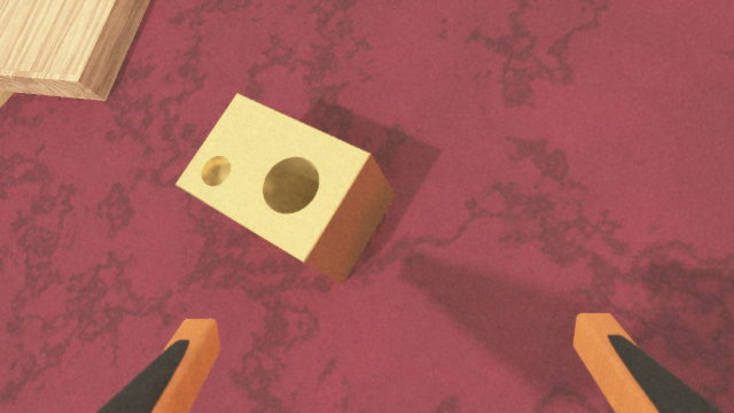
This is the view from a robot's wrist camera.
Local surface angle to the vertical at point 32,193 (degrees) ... 90 deg
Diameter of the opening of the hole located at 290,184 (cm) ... 2.5 centimeters
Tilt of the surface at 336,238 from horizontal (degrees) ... 90 deg
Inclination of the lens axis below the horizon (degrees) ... 65 deg
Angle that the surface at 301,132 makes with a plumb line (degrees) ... 90 deg
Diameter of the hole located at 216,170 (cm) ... 1.4 centimeters
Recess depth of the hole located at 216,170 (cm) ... 0.8 centimeters
